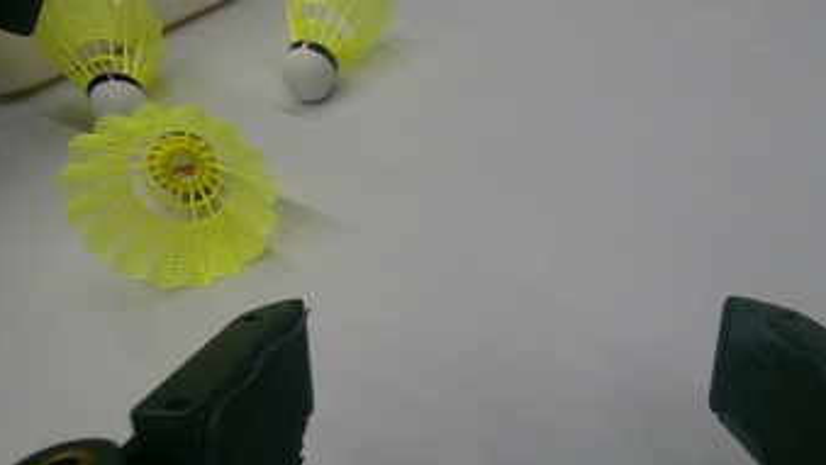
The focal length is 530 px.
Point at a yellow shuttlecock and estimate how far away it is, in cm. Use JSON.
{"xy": [164, 178], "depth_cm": 20.4}
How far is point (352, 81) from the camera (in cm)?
29.7
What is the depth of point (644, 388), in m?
0.150
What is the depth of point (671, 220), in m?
0.196
